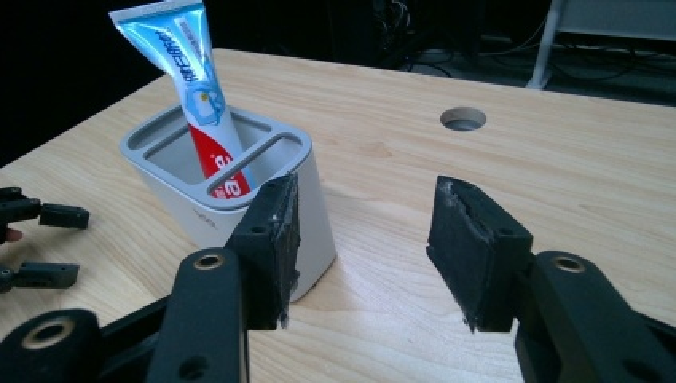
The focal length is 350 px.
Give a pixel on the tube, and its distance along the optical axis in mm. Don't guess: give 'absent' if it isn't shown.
(200,96), 223 mm
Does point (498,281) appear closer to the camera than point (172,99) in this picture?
Yes
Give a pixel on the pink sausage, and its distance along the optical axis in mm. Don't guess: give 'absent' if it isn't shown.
absent
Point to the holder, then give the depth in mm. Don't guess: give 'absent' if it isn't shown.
(198,208), 199 mm
